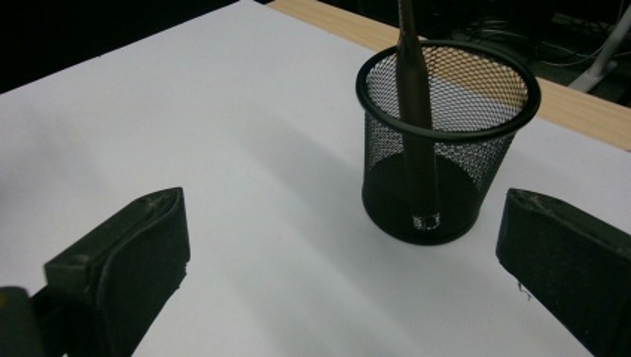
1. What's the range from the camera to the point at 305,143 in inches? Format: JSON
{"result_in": 11.4}
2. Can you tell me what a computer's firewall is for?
A firewall monitors network traffic and blocks connections that its rules don't allow.
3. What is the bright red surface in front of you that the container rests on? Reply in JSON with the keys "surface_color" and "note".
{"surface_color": "white", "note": "The surface under the container is white, not bright red."}
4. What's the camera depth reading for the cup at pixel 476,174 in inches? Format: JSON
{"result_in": 6.7}
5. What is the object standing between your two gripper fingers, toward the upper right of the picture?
It is a black wire mesh pen holder with a dark, slender object standing in it.
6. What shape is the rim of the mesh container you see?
Round, like a circle
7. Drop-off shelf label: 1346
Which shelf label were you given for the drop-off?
Shelf 1346
